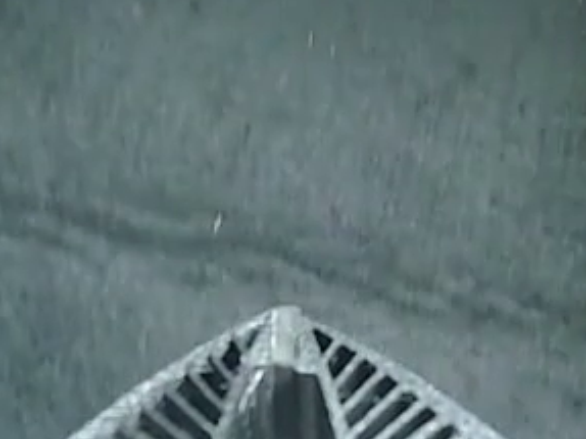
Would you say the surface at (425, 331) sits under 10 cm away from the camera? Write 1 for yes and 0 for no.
0
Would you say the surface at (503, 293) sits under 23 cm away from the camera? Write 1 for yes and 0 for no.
1
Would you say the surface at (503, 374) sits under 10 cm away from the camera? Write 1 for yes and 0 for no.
0
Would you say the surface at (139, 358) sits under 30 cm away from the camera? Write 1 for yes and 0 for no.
1
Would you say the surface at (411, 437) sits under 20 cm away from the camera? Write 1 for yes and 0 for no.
1
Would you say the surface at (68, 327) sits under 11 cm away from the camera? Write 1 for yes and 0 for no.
0
